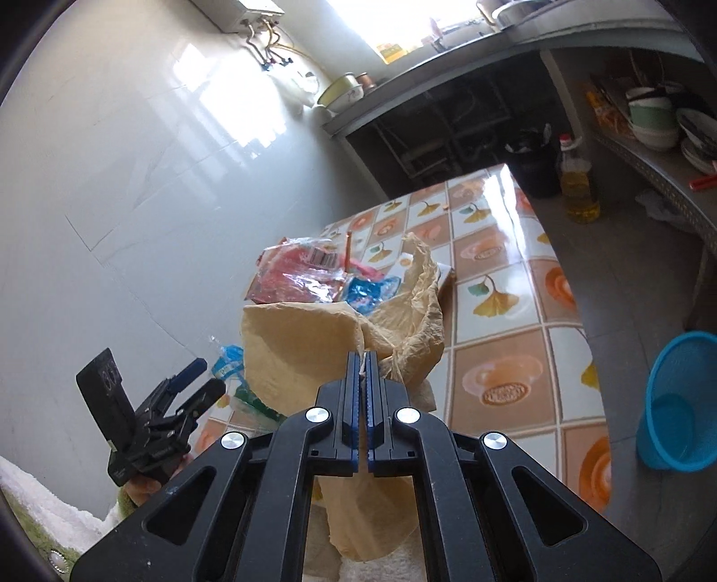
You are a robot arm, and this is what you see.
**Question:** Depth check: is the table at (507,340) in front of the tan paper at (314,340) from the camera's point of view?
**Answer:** no

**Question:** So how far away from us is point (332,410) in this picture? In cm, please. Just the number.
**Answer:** 8.4

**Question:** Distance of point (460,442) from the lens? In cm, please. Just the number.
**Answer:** 7.1

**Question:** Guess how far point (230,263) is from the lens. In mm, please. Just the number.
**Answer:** 631

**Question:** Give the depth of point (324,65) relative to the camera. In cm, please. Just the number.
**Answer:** 125.0

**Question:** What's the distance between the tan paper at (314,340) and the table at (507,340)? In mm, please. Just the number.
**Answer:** 189

